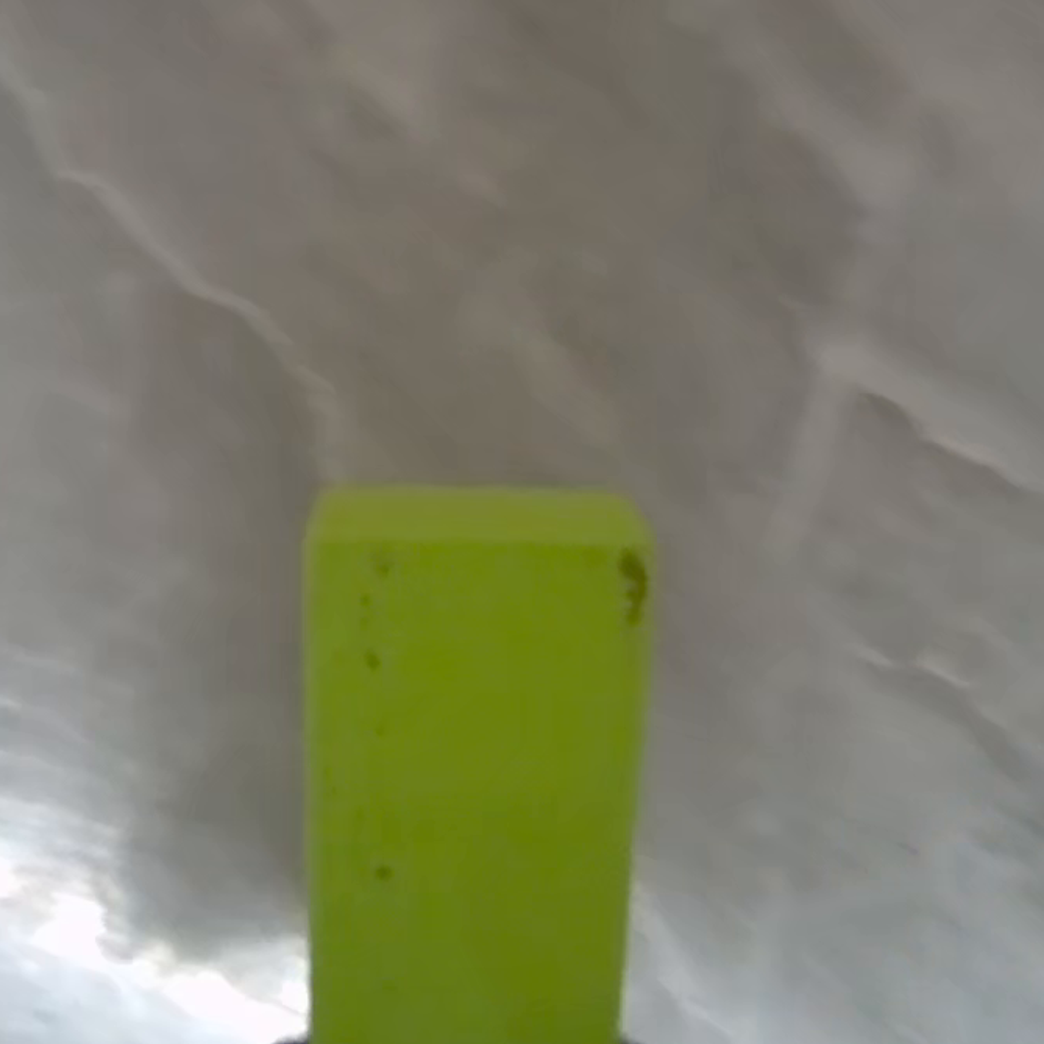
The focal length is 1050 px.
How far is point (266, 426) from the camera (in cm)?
11.6
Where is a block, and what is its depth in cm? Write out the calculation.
Pixel: (473, 598)
Endpoints: (311, 942), (623, 951)
Apparent size = √((623 - 311)² + (951 - 942)²) = 312 px
Real size ≈ 2.3 cm
Depth = focal length · real size / apparent size = 1050 · 2.3 / 312 = 7.7 cm
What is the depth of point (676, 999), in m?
0.132
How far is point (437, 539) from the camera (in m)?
0.071
